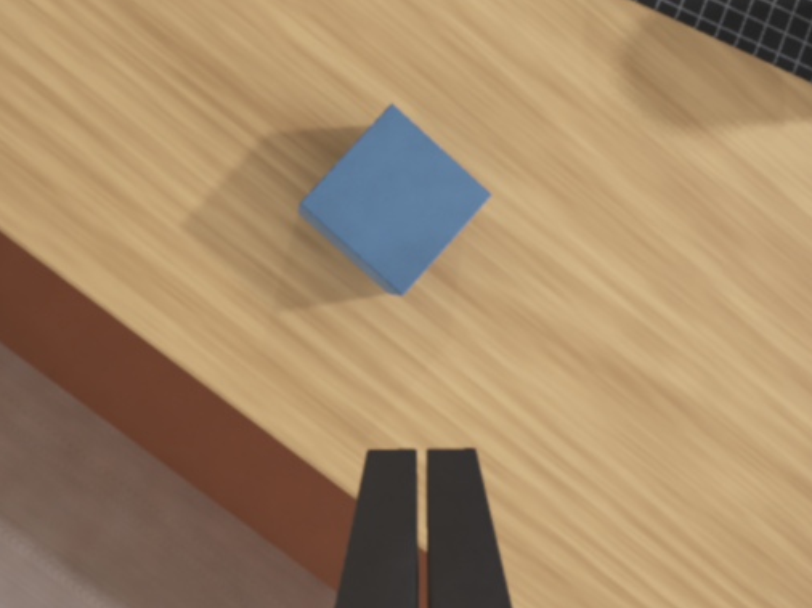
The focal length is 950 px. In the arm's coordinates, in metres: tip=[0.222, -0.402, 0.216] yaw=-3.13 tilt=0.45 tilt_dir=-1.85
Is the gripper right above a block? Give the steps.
Block: pixel (393, 201)
Spot straight below the gripper: (322, 339)
Gap right in the image ≈ 0.027 m
Gap up in the image ≈ 0.057 m
Image right, in the arm's axes = (cos(yaw), sin(yaw)) = (cos(-3.13), sin(-3.13)) = (-1.000, -0.012)
Image up, in the arm's axes = (-sin(yaw), cos(yaw)) = (0.012, -1.000)
Move = gap right × image right + gap up × image up = 0.027 × (-1.000, -0.012) + 0.057 × (0.012, -1.000) = (-0.026, -0.057) m
Goal = tip + move = (0.222, -0.402) + (-0.026, -0.057) = (0.196, -0.459) m
Distance to move = √((-0.026)² + (-0.057)²) = 0.063 m
Lined up (within 0.02 m)? 0.063 ≥ 0.02, so no
